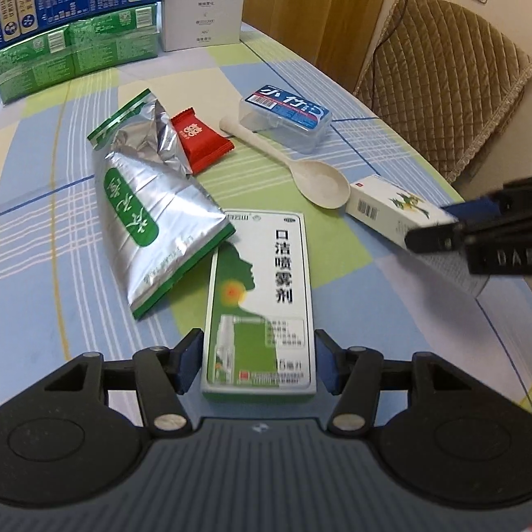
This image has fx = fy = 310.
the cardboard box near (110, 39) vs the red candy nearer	the red candy
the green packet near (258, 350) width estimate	51 mm
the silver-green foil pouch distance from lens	174 mm
